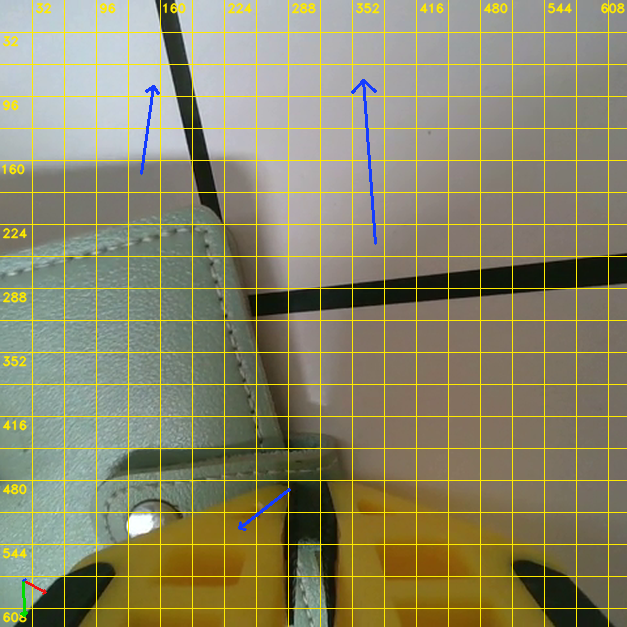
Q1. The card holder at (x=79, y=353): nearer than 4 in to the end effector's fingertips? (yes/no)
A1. yes

